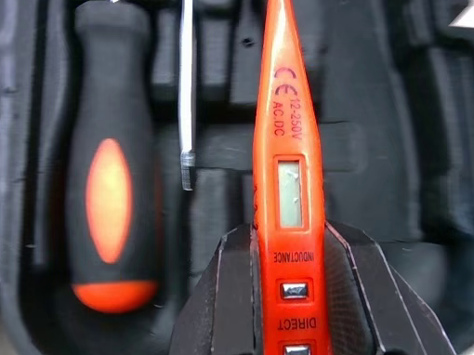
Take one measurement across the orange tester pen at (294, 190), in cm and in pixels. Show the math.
Actual size: about 1.7 cm
Opposite edges: (255, 193), (323, 189)
Apparent size = sqrt((323 - 255)^2 + (193 - 189)^2) = 68 px
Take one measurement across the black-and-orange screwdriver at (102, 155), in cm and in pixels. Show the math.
Actual size: about 2.3 cm
Opposite edges: (69, 156), (153, 154)
Apparent size = sqrt((153 - 69)^2 + (156 - 154)^2) = 84 px
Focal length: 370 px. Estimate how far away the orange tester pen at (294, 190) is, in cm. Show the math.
Depth = focal length * actual size / apparent size = 370 * 1.7 / 68 = 9.2 cm
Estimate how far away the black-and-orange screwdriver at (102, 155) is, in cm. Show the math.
Depth = focal length * actual size / apparent size = 370 * 2.3 / 84 = 10.1 cm
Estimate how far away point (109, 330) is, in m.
0.110
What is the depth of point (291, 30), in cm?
10.4
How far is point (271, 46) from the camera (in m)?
0.102
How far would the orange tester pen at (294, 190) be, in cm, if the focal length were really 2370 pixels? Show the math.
Depth = focal length * actual size / apparent size = 2370 * 1.7 / 68 = 59.2 cm
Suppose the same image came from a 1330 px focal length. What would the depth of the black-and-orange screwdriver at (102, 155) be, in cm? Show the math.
Depth = focal length * actual size / apparent size = 1330 * 2.3 / 84 = 36.4 cm
